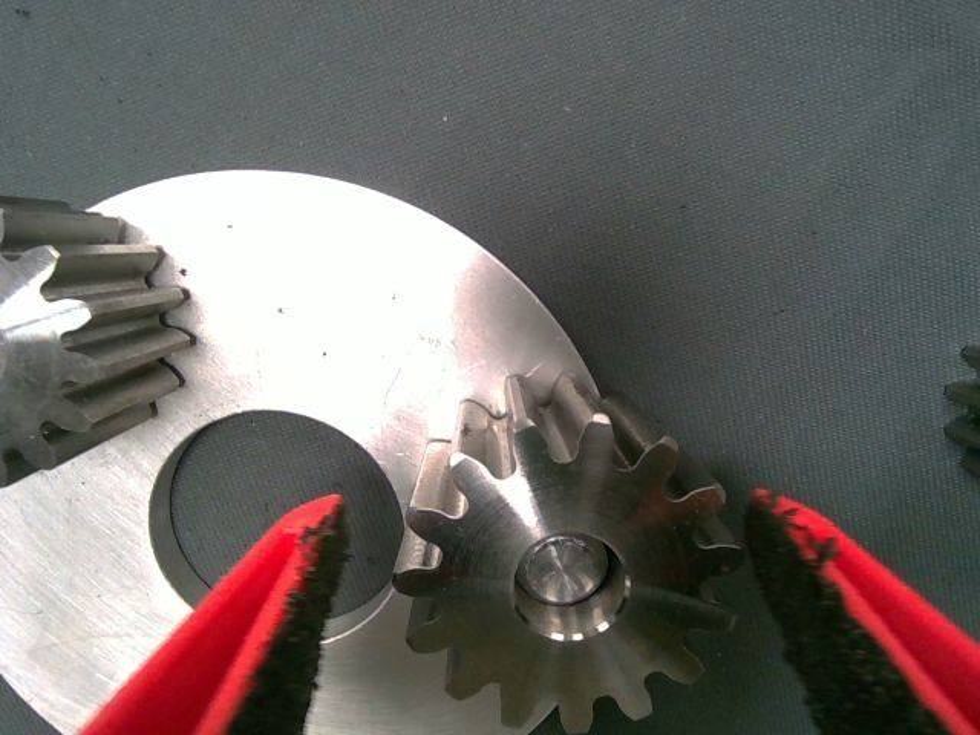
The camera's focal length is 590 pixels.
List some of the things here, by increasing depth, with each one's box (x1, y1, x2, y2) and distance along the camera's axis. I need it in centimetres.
1. silver metal gear: [395, 375, 741, 732], 8.7 cm
2. silver metal gear: [0, 198, 191, 485], 8.8 cm
3. round metal plate: [0, 172, 590, 735], 10.8 cm

